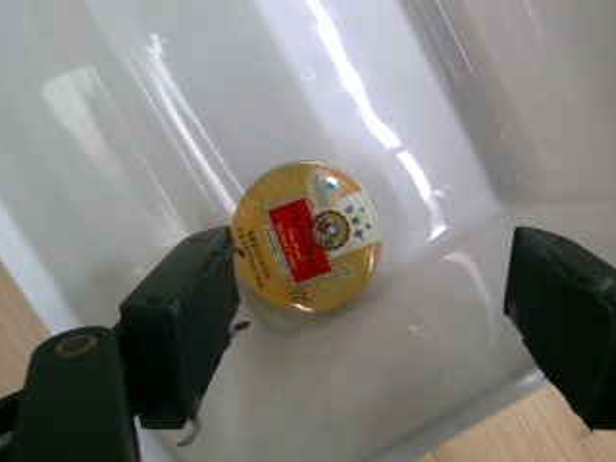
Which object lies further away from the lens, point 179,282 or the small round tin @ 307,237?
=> Between point 179,282 and the small round tin @ 307,237, the one lying at greater depth is the small round tin @ 307,237.
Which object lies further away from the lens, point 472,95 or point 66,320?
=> Between point 472,95 and point 66,320, the one lying at greater depth is point 472,95.
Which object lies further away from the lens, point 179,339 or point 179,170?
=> Between point 179,339 and point 179,170, the one lying at greater depth is point 179,170.
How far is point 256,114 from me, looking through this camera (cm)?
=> The camera depth at point 256,114 is 20.9 cm.
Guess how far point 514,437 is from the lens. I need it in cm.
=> The depth of point 514,437 is 22.7 cm.
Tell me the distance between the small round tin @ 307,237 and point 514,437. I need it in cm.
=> Measured point to point, the small round tin @ 307,237 and point 514,437 are 16.8 cm apart.
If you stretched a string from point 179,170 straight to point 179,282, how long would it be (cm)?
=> The vector from point 179,170 to point 179,282 has a length of 14.6 cm.
